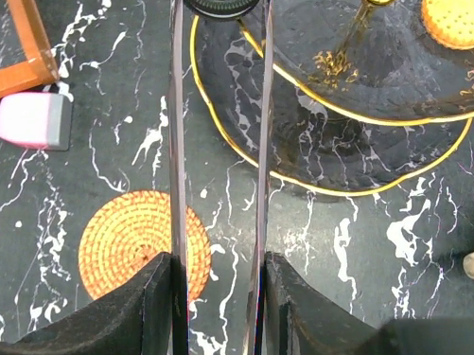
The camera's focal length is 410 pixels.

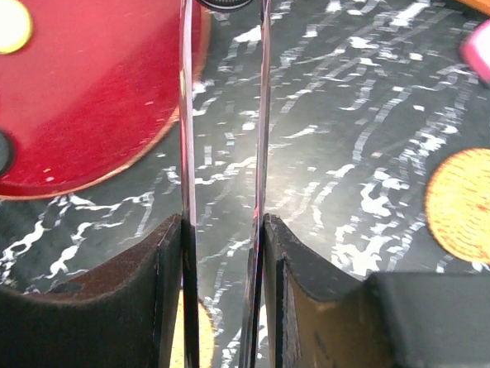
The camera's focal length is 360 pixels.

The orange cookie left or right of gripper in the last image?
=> right
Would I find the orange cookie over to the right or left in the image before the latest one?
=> right
